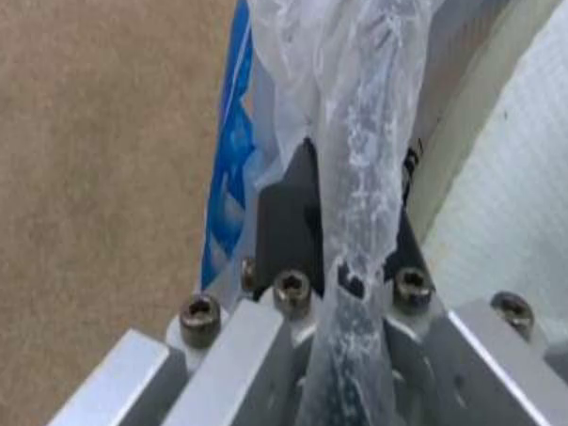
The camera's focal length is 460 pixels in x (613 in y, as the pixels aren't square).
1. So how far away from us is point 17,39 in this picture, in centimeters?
Approximately 43.0 centimeters
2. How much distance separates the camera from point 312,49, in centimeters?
Approximately 12.8 centimeters
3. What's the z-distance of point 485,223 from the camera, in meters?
Approximately 0.146 meters
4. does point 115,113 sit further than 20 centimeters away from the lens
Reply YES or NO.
YES
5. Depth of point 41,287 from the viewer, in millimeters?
Approximately 374 millimeters
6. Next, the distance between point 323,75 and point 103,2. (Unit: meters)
Approximately 0.417 meters
